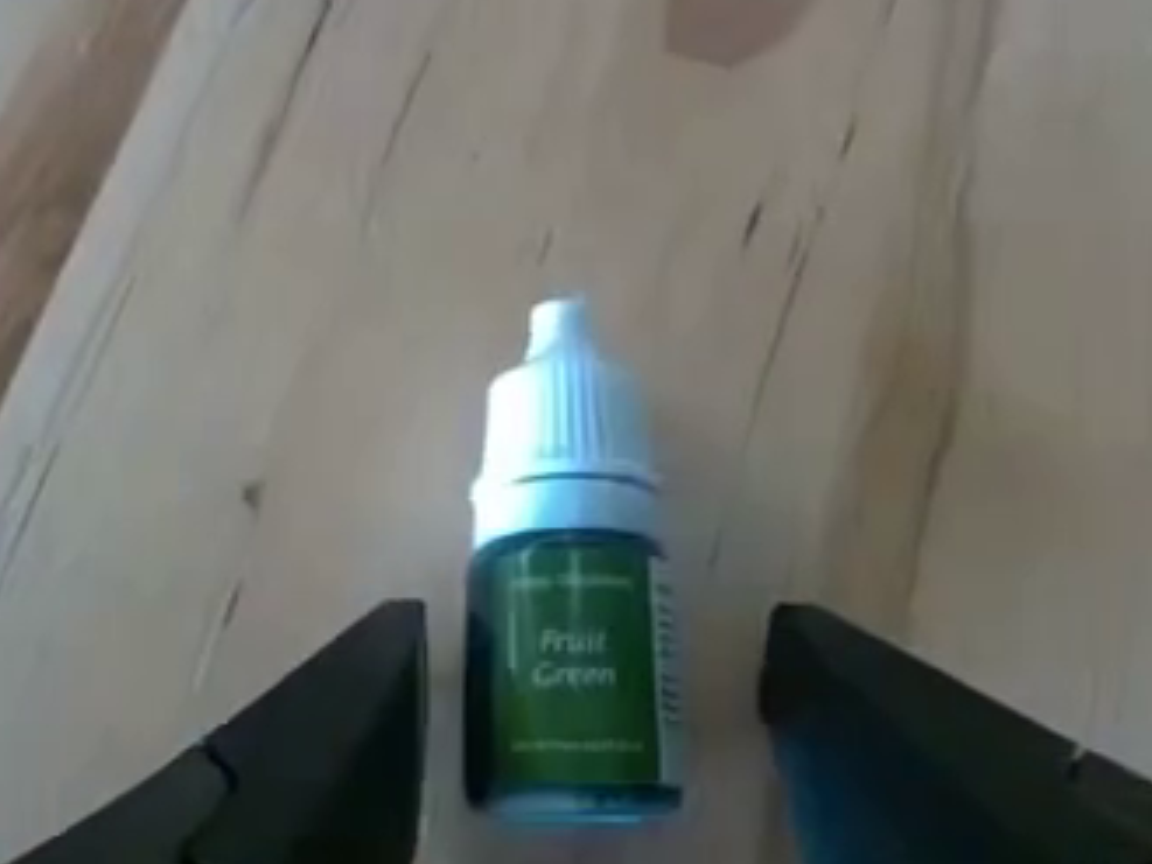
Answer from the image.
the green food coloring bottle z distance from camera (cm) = 9
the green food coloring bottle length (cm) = 5
